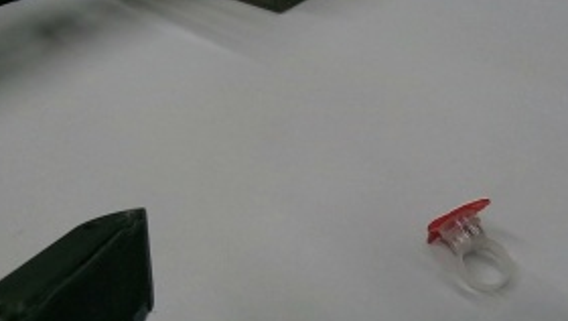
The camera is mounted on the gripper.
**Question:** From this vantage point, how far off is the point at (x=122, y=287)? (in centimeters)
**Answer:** roughly 7.8 cm

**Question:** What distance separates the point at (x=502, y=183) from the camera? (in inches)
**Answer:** roughly 7.4 in

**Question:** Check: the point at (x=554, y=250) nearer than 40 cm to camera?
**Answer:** yes

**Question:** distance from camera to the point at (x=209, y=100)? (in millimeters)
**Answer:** roughly 292 mm

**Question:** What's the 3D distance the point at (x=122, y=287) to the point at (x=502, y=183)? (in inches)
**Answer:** roughly 6.6 in

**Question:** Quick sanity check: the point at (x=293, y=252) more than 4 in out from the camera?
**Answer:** yes

